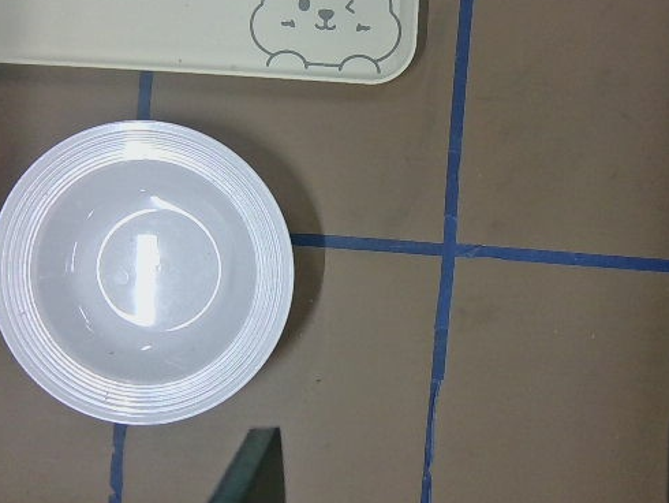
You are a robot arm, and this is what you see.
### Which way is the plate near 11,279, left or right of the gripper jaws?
left

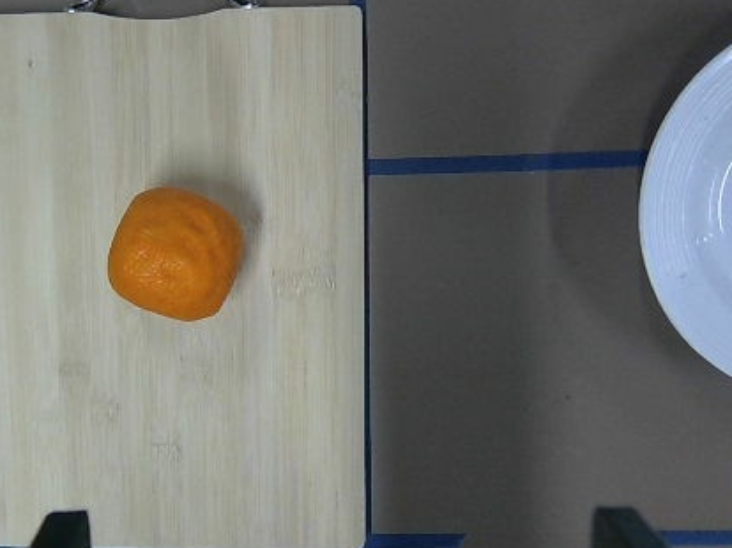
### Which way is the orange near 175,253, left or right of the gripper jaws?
left

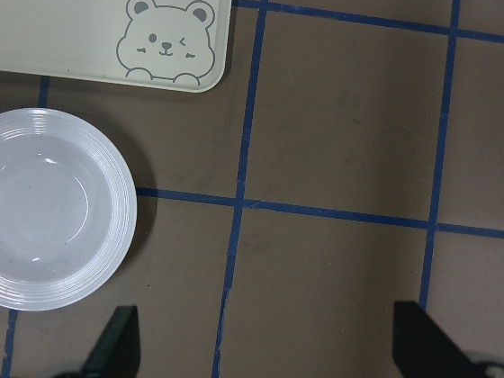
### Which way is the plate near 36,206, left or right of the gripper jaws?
left

